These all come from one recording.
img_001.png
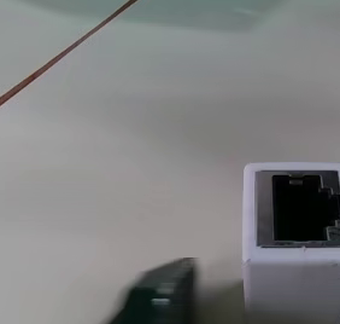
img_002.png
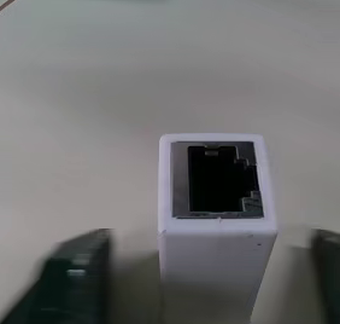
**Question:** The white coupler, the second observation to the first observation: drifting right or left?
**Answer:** right

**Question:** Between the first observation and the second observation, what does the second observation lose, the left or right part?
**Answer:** left

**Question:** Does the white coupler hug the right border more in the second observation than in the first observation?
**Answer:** no

